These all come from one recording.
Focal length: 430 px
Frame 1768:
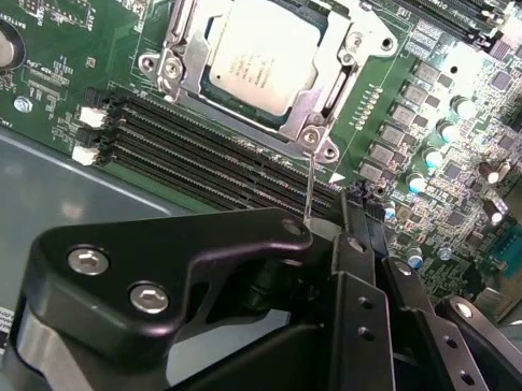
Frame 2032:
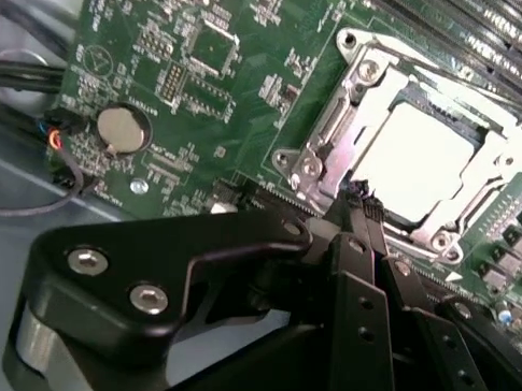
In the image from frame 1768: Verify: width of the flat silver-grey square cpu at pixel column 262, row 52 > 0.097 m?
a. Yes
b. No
b

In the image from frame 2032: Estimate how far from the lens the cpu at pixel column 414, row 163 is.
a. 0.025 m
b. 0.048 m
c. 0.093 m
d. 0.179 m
d

